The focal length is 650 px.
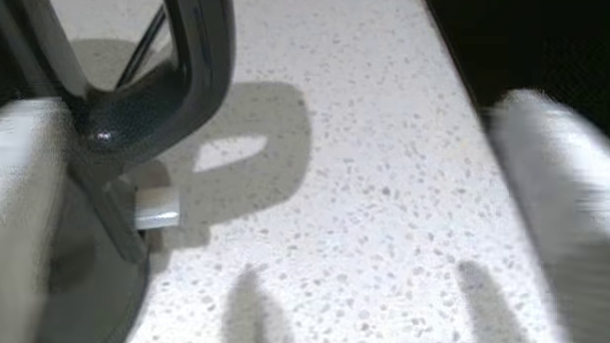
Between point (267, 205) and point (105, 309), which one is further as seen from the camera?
point (267, 205)

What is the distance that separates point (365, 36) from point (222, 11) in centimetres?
21.4

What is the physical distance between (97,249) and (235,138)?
0.375 feet

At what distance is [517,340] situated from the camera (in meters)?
0.263

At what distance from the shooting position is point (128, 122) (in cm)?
20.0

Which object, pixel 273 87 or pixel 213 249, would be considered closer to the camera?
pixel 213 249

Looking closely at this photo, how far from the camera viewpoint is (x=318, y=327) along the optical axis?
267 millimetres

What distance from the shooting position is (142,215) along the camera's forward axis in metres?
0.251

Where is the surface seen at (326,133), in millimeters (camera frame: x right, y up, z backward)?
(10, 19, -327)

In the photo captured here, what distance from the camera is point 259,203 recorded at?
0.995ft

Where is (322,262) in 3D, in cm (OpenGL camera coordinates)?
(0.7, -3.9, -28.4)

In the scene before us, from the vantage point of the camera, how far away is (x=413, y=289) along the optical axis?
10.87 inches

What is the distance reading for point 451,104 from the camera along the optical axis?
0.336 m

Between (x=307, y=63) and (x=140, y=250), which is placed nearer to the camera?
(x=140, y=250)

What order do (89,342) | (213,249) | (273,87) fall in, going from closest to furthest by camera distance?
(89,342)
(213,249)
(273,87)

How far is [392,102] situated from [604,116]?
98mm

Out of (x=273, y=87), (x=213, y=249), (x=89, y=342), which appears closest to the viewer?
(x=89, y=342)

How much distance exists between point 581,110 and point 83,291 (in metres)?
0.245

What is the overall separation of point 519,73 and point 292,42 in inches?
4.75

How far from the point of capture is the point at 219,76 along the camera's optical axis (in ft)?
0.593

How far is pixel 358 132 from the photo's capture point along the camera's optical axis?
12.89 inches

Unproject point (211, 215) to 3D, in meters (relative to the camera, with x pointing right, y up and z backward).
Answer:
(-0.044, -0.021, -0.300)
